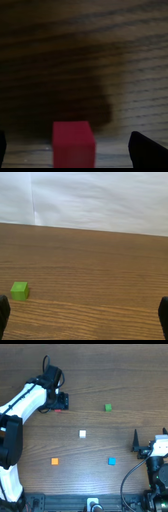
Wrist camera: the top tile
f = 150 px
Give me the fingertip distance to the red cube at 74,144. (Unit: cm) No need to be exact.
Estimated at 2 cm.

